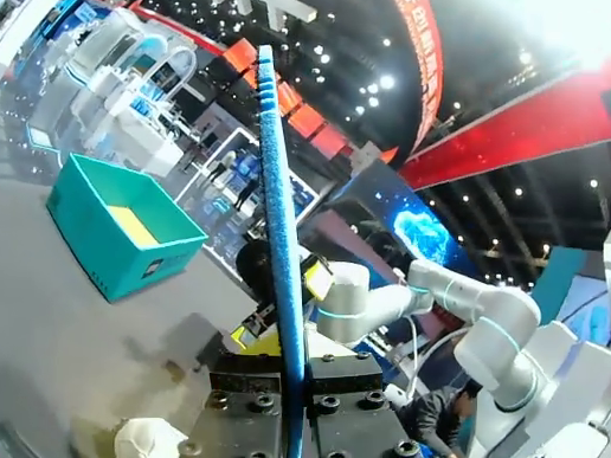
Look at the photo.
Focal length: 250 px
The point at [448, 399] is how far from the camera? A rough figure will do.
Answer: 1.1m.
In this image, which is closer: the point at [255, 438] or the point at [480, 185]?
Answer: The point at [255, 438].
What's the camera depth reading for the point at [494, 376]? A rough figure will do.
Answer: 0.3m.
